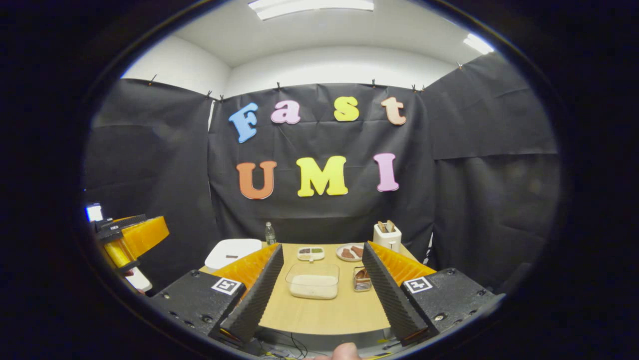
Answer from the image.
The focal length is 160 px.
> Distance from camera to point <318, 104>: does it exceed 300 cm? Return a boolean.
False
> Point <228, 94> vs point <268, 272>, which is nearer the lens?
Point <268, 272>.
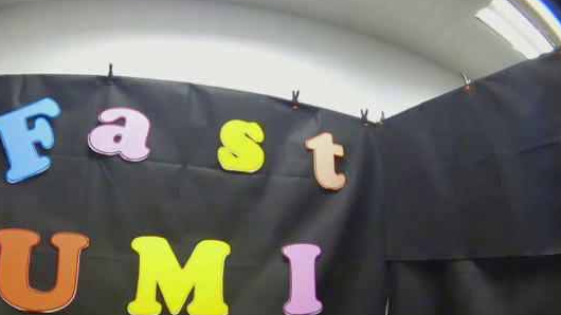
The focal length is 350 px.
> Distance from camera to point <279, 258>: does it exceed 200 cm? Return a boolean.
False
> Point <290, 288> vs point <213, 79>, which is nearer the lens?
Point <290, 288>.
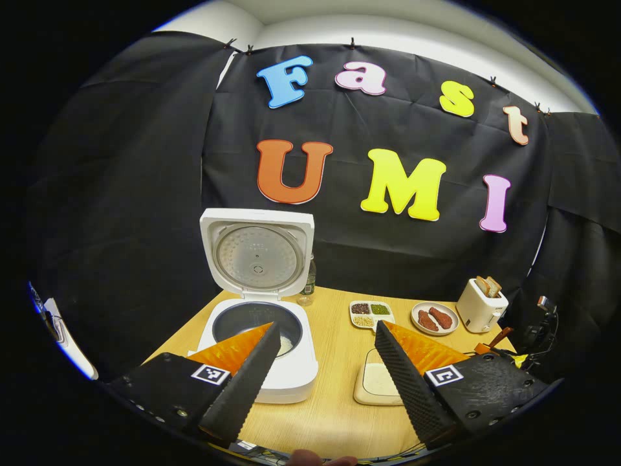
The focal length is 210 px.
> Distance from camera to point <402, 90>: does it exceed 48 cm? Return a boolean.
True
> Point <303, 239> vs point <420, 173>, which is nearer the lens?
Point <303, 239>.
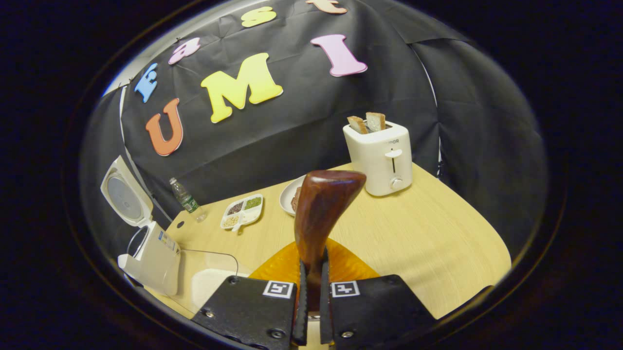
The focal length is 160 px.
> Distance from camera to point <325, 275>: does it exceed 11 cm? Return a boolean.
False
> Point <414, 178> vs point <294, 104>, which is nearer the lens?
Point <414, 178>.
